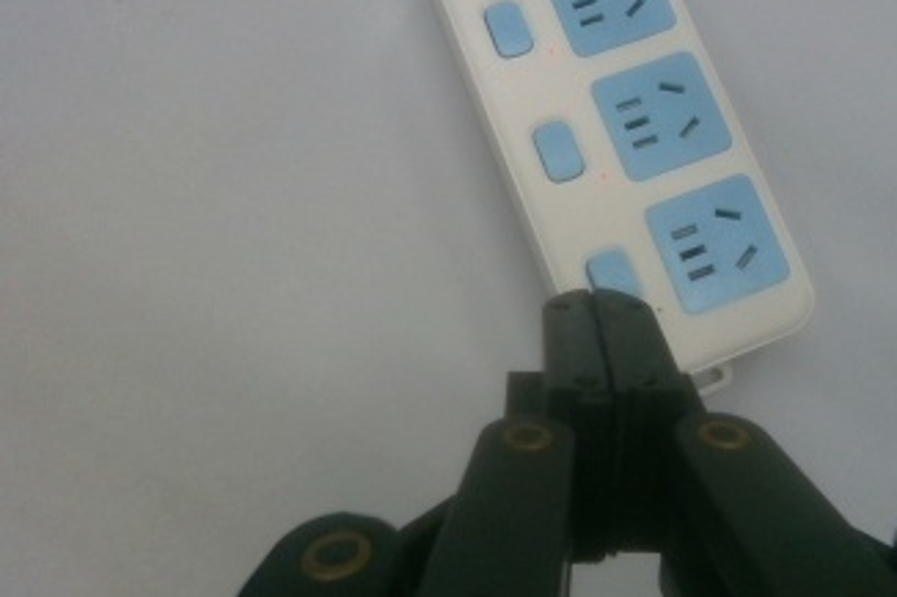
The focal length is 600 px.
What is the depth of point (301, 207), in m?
0.200
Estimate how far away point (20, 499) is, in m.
0.184
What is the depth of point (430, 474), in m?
0.190
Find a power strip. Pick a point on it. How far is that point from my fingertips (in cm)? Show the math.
Where the fingertips would meet: at (585, 331), depth ≈ 11.2 cm
Power strip: at (562, 226), depth ≈ 17.2 cm
Ahead = object depth - fingertip depth = 17.2 - 11.2 = 6.0 cm
Right of the fingertips ≈ -0.2 cm
Down from the fingertips ≈ -2.7 cm
Distance = √(ahead² + right² + down²) = √(6.0² + (-0.2)² + (-2.7)²) = 6.6 cm
